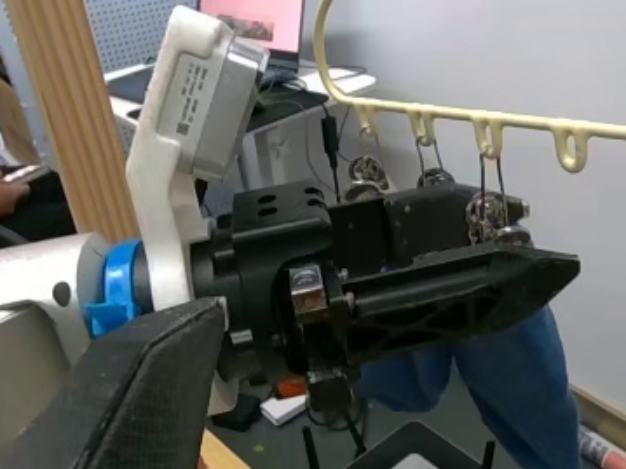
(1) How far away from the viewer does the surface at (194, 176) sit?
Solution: Somewhere near 20.1 centimeters.
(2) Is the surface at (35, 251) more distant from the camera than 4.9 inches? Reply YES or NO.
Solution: YES
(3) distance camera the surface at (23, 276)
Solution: Its depth is about 21.2 centimeters.
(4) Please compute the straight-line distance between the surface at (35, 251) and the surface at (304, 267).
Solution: About 8.7 centimeters.
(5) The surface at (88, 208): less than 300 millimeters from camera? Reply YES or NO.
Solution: NO
